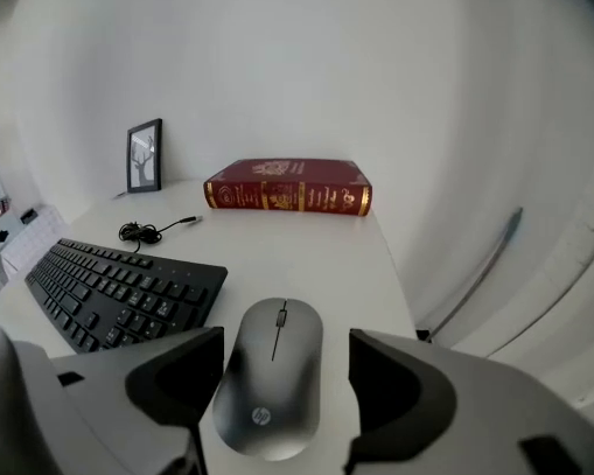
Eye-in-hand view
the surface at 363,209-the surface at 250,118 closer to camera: The surface at 363,209.
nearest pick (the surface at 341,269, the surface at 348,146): The surface at 341,269.
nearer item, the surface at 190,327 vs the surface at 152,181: The surface at 190,327.
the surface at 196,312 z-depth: 0.118 m.
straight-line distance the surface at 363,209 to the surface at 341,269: 0.121 m.
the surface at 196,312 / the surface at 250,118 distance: 0.409 m.
